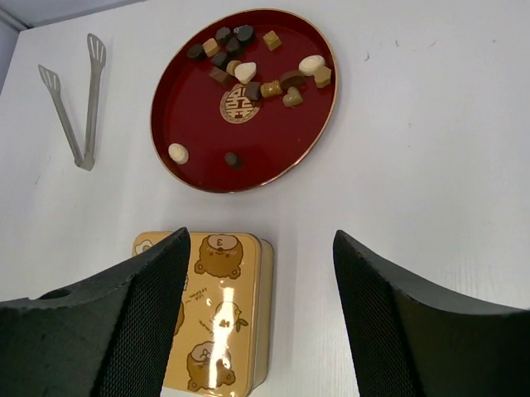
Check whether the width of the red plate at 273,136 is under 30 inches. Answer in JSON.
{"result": true}
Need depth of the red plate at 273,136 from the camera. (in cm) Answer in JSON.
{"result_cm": 46.5}
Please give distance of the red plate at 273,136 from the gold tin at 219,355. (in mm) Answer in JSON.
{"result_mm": 291}
